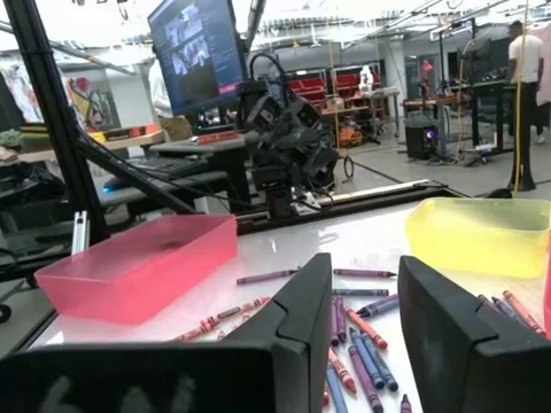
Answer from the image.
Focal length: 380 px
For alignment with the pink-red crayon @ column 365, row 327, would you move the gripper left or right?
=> Compared with the jaws, the pink-red crayon @ column 365, row 327 is off to the right.
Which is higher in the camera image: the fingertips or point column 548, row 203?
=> Point column 548, row 203 is higher in the camera image.
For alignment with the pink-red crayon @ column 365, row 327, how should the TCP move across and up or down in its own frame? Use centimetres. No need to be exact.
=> In the gripper's own frame, pointing the fingers straight at the pink-red crayon @ column 365, row 327 calls for a shift of 3 cm right and 21 cm down.
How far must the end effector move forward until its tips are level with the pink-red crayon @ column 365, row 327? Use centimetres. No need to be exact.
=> Moving straight along its axis, the tool tip reaches the level of the pink-red crayon @ column 365, row 327 after 24 cm.
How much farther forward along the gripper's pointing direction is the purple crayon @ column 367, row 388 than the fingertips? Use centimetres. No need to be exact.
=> The remaining forward travel before the fingers are even with the purple crayon @ column 367, row 388 is 15 cm.
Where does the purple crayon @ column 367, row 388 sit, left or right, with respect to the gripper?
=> To grasp the purple crayon @ column 367, row 388, the jaws have to slide right.
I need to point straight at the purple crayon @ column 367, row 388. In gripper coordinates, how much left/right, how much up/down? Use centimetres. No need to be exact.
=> The alignment correction needed for the purple crayon @ column 367, row 388 in the gripper's own frame is 2 cm right and 21 cm down.
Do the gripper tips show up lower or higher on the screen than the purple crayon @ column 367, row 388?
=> The gripper tips are higher in the picture.
